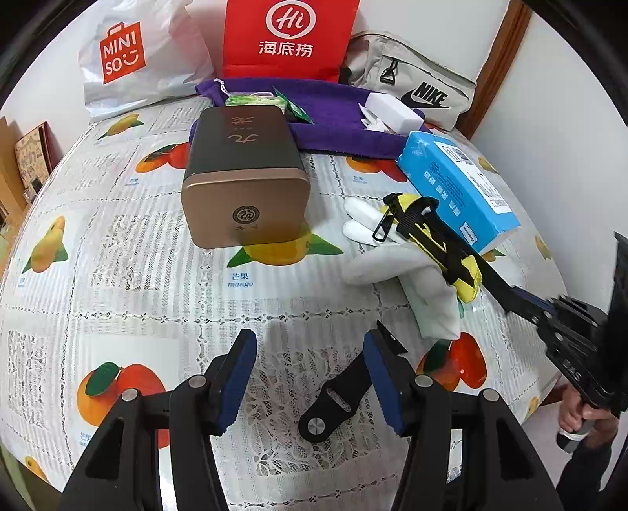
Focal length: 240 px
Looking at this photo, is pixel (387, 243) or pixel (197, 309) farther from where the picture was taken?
pixel (387, 243)
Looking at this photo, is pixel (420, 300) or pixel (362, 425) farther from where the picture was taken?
pixel (420, 300)
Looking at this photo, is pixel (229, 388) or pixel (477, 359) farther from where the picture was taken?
pixel (477, 359)
